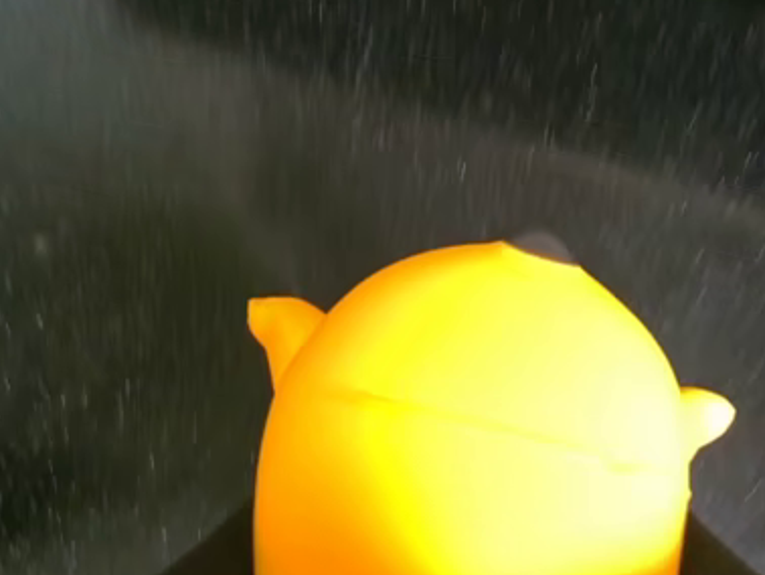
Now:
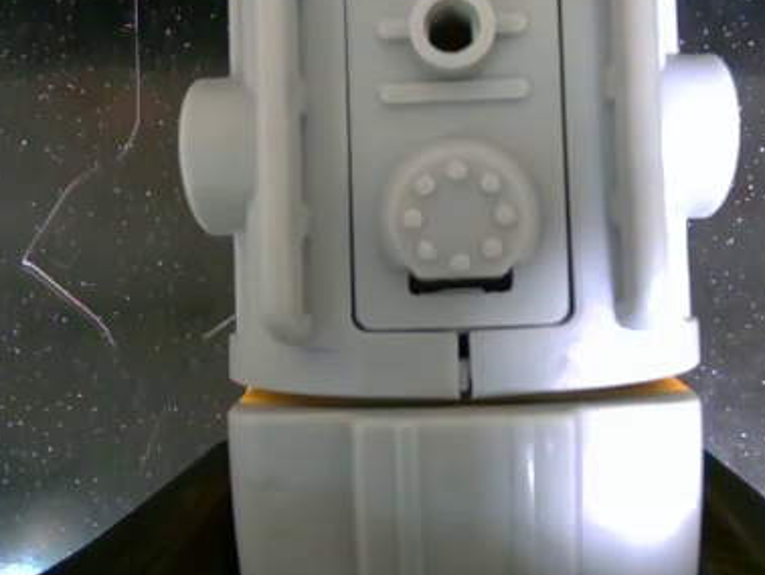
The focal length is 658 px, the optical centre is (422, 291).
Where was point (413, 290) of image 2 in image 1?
out of view
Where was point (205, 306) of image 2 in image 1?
out of view
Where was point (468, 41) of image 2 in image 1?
out of view
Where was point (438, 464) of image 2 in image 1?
out of view
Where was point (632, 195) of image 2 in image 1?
out of view
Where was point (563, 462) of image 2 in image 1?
out of view
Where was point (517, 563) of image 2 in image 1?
out of view
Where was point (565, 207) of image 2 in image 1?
out of view
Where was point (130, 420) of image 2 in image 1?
out of view
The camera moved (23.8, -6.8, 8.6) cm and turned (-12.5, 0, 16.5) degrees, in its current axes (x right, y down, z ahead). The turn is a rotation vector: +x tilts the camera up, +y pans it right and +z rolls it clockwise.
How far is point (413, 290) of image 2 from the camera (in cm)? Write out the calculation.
Match in image 1: out of view, so can't triangulate
Depth ≈ 6.8 cm
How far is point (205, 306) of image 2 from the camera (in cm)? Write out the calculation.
Match in image 1: out of view, so can't triangulate
Depth ≈ 12.4 cm
